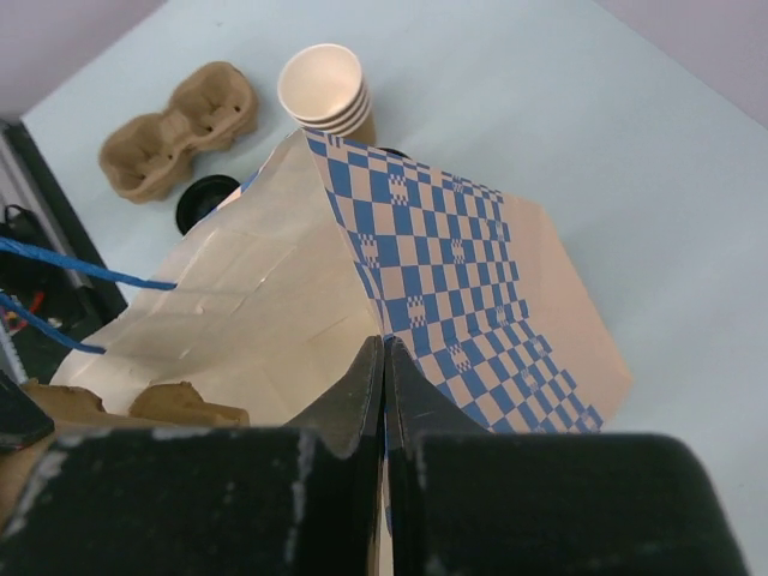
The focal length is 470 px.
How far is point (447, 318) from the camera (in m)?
0.184
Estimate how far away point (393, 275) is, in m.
0.159
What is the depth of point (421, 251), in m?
0.177
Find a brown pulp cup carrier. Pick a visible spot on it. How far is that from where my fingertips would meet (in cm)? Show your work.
Where the fingertips would meet: at (385, 344), depth ≈ 14.9 cm
Brown pulp cup carrier: at (145, 159), depth ≈ 60.8 cm
Ahead = object depth - fingertip depth = 60.8 - 14.9 = 45.9 cm
Right of the fingertips ≈ -31.7 cm
Down from the fingertips ≈ -19.0 cm
Straight-line distance = √(ahead² + right² + down²) = √(45.9² + (-31.7)² + (-19.0)²) = 58.9 cm
